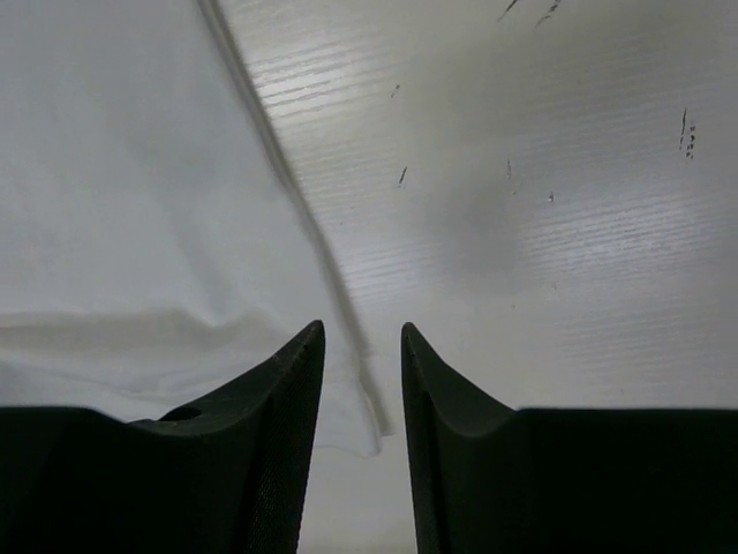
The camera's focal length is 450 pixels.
Out of point <464, 352> and point <226, 75>, which is closer in?
point <226, 75>
Depth ordering question: point <671, 308> in front of point <209, 37> relative to the camera?
no
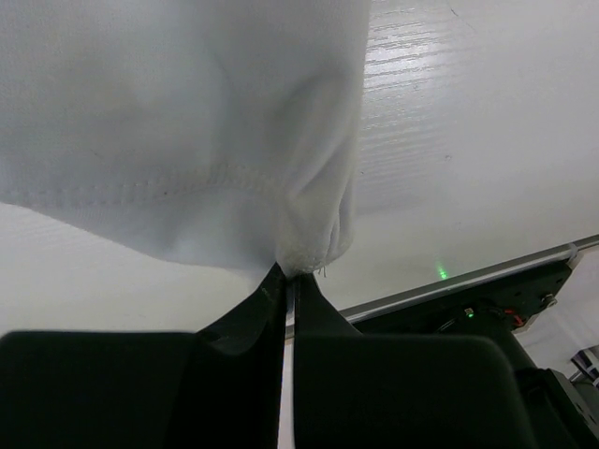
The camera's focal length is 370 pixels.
Out of point <455, 121> and point <168, 173>, which is closer in?
point <168, 173>
Depth ordering question: point <94, 30> in front of point <449, 82> relative to the camera?
yes
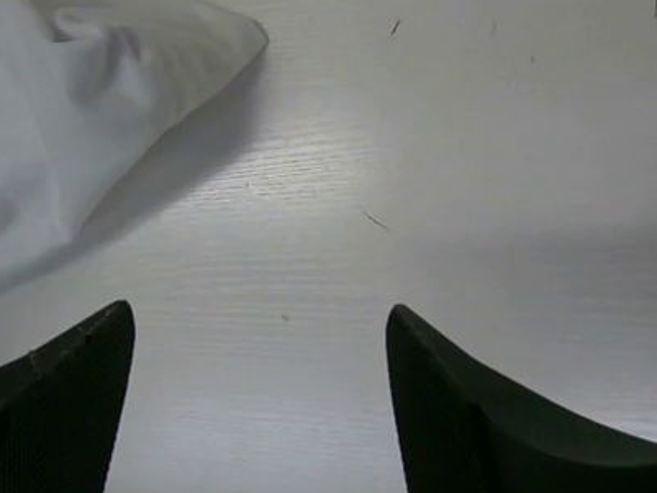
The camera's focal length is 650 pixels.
Out of point <226, 366> and point <444, 429>, which is closer in?
point <444, 429>
Depth ordering question: point <328, 99> in front of point <10, 302> relative to the camera?
yes
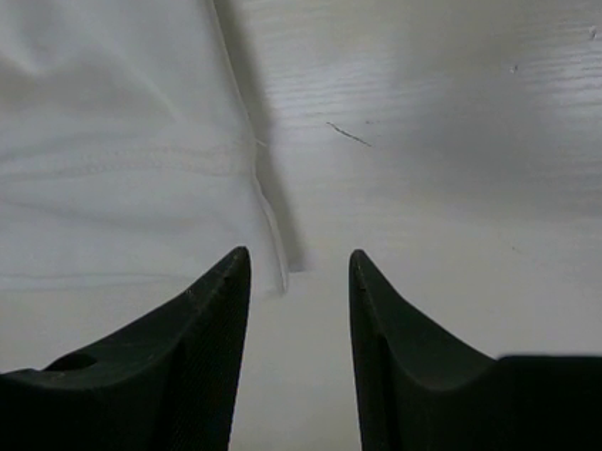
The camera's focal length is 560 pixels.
Out of point <181, 13> and point <272, 376>, which is closer in?
point <181, 13>
Depth ordering question: point <160, 337> in front of point <177, 101> relative to the camera?
yes
